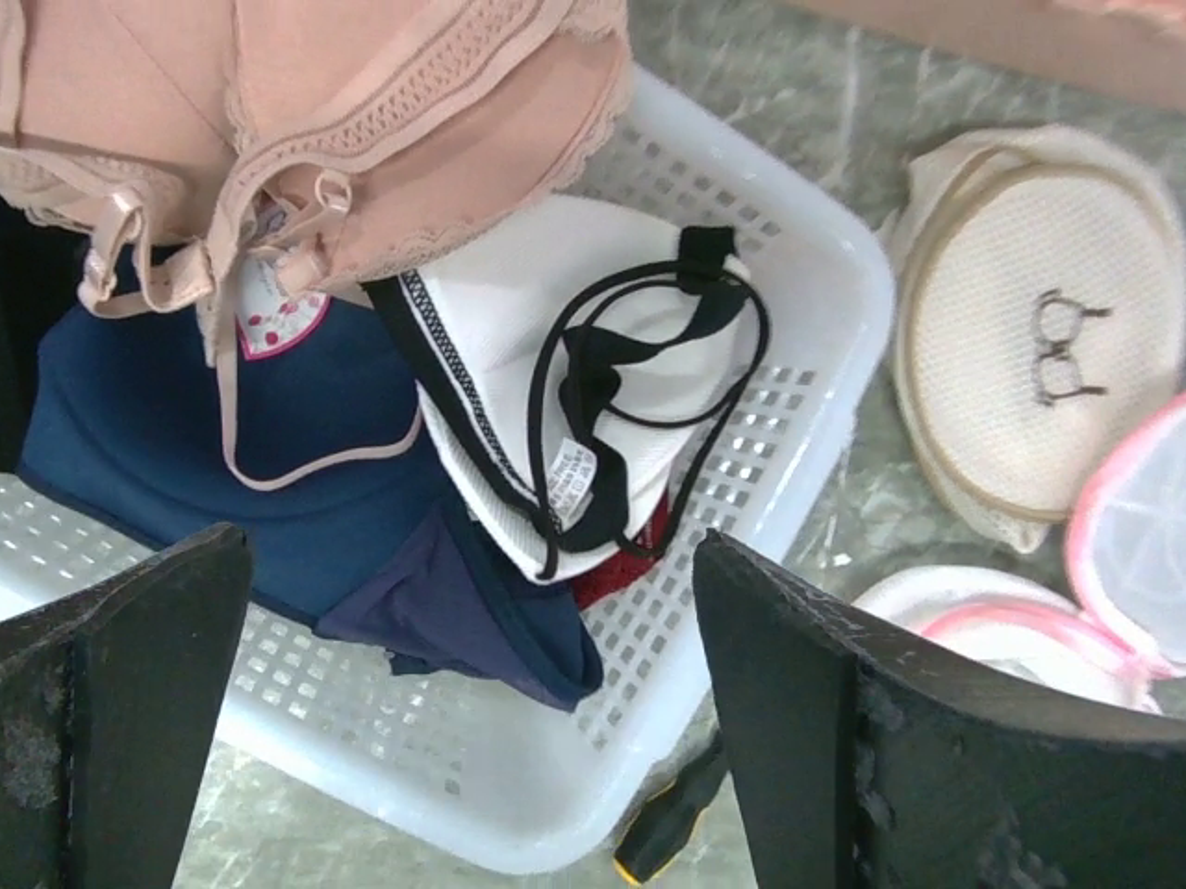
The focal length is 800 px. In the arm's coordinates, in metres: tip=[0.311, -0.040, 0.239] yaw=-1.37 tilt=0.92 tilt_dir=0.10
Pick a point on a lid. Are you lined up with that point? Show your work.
Lid: at (1177, 532)
Going straight down, the gripper lands at: (436, 506)
Error right in the picture ≈ 0.384 m
Error up in the picture ≈ -0.016 m
Picture right, in the arm's axes = (cos(yaw), sin(yaw)) = (cos(-1.37), sin(-1.37)) = (0.199, -0.980)
Picture up, in the arm's axes = (-sin(yaw), cos(yaw)) = (0.980, 0.199)
Move = error right × picture right + error up × picture up = 0.384 × (0.199, -0.980) + (-0.016) × (0.980, 0.199) = (0.061, -0.380) m
Goal = tip + move = (0.311, -0.040) + (0.061, -0.380) = (0.372, -0.420) m
Distance to move = √(0.061² + (-0.380)²) = 0.385 m
Lined up (within 0.02 m)? 0.385 ≥ 0.02, so no
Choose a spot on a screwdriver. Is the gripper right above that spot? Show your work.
Screwdriver: at (653, 841)
Going straight down, the gripper lands at: (436, 506)
Error right in the picture ≈ 0.104 m
Error up in the picture ≈ -0.157 m
Picture right, in the arm's axes = (cos(yaw), sin(yaw)) = (cos(-1.37), sin(-1.37)) = (0.199, -0.980)
Picture up, in the arm's axes = (-sin(yaw), cos(yaw)) = (0.980, 0.199)
Move = error right × picture right + error up × picture up = 0.104 × (0.199, -0.980) + (-0.157) × (0.980, 0.199) = (-0.133, -0.133) m
Goal = tip + move = (0.311, -0.040) + (-0.133, -0.133) = (0.178, -0.173) m
Distance to move = √((-0.133)² + (-0.133)²) = 0.188 m
Lined up (within 0.02 m)? 0.188 ≥ 0.02, so no
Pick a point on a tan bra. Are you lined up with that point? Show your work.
Tan bra: at (397, 115)
Going straight down, the gripper lands at: (436, 506)
Error right in the picture ≈ -0.015 m
Error up in the picture ≈ 0.119 m
Picture right, in the arm's axes = (cos(yaw), sin(yaw)) = (cos(-1.37), sin(-1.37)) = (0.199, -0.980)
Picture up, in the arm's axes = (-sin(yaw), cos(yaw)) = (0.980, 0.199)
Move = error right × picture right + error up × picture up = -0.015 × (0.199, -0.980) + 0.119 × (0.980, 0.199) = (0.114, 0.038) m
Goal = tip + move = (0.311, -0.040) + (0.114, 0.038) = (0.425, -0.002) m
Distance to move = √(0.114² + 0.038²) = 0.120 m
Lined up (within 0.02 m)? 0.120 ≥ 0.02, so no
